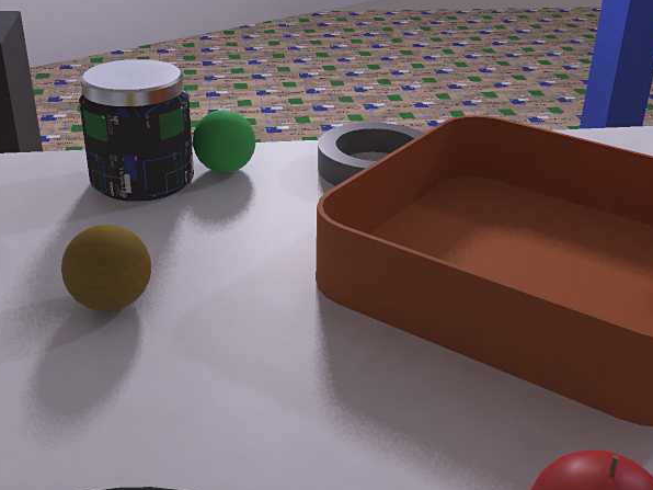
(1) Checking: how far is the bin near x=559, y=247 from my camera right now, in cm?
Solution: About 63.2 cm.
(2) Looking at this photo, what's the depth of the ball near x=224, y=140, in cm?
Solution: About 70.7 cm.
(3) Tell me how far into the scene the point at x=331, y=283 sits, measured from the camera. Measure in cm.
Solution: About 56.1 cm.
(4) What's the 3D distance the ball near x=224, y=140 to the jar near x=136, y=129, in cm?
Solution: About 8.2 cm.
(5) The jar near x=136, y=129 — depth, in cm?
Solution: About 65.4 cm.
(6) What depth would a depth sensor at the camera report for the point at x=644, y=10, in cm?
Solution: About 242.8 cm.
